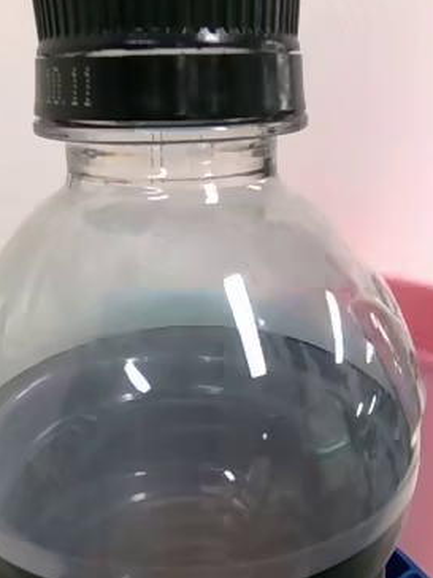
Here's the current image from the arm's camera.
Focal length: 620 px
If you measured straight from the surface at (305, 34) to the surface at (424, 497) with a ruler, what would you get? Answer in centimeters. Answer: 28.1 centimeters
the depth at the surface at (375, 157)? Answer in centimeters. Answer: 45.3 centimeters
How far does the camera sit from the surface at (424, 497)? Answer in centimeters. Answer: 36.6 centimeters
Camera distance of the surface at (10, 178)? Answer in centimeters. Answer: 29.8 centimeters
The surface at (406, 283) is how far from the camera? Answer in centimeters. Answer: 49.6 centimeters
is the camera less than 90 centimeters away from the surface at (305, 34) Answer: yes
